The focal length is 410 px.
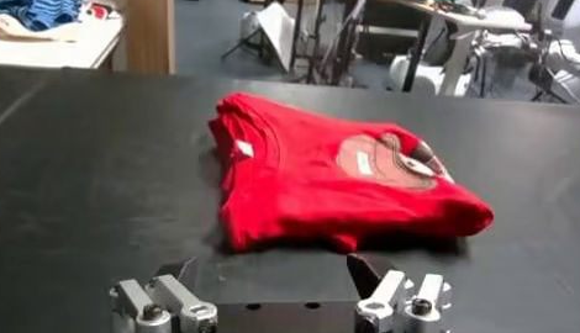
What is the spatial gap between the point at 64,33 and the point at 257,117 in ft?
1.87

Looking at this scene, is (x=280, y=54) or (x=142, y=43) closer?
(x=142, y=43)

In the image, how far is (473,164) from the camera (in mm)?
565

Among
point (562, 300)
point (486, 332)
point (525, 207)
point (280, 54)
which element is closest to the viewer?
point (486, 332)

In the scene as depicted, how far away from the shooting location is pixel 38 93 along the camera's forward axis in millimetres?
560

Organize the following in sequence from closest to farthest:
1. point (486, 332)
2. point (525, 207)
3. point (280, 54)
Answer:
point (486, 332) < point (525, 207) < point (280, 54)

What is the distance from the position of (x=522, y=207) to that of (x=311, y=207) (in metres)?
0.28

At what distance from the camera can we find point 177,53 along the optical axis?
342.5 centimetres

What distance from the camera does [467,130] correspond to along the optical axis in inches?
26.11

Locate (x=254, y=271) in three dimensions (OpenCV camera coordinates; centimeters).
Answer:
(-3.0, 8.7, 33.3)

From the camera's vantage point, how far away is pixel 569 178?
22.39 inches

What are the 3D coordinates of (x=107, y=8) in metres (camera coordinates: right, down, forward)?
(-0.462, -0.402, 0.993)

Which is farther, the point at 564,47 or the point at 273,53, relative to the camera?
the point at 273,53

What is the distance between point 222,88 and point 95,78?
0.20 meters

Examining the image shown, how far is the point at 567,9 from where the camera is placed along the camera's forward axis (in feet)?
6.16

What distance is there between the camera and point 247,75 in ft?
10.32

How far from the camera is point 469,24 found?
5.304ft

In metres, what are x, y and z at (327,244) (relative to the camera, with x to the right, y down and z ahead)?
(0.034, 0.072, 0.376)

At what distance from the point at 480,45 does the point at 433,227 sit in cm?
206.2

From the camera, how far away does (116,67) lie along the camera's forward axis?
119.1cm

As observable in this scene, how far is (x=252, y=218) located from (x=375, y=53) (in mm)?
3984

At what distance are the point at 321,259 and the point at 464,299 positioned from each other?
0.396 feet

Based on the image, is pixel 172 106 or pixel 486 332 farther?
pixel 172 106
